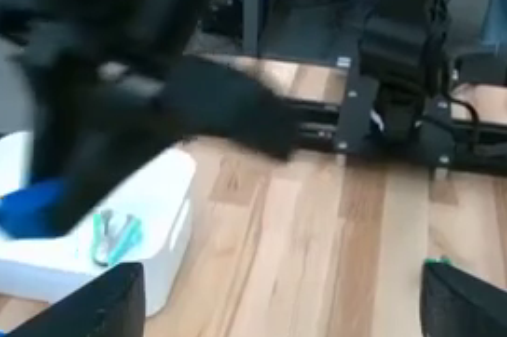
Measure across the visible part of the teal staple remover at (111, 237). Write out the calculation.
Actual size ~ 4.3 cm
Edge pixels: (94, 236), (141, 239)
Apparent size = sqrt((141 - 94)**2 + (239 - 236)**2) = 47 px
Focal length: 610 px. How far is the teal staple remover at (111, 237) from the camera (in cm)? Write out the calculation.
Distance from the camera = focal length * actual size / apparent size = 610 * 4.3 / 47 = 55.8 cm
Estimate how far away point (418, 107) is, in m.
0.639
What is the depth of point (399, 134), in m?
0.650
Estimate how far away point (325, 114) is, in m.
0.712
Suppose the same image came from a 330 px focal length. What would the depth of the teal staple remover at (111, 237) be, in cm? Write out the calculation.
Distance from the camera = focal length * actual size / apparent size = 330 * 4.3 / 47 = 30.2 cm
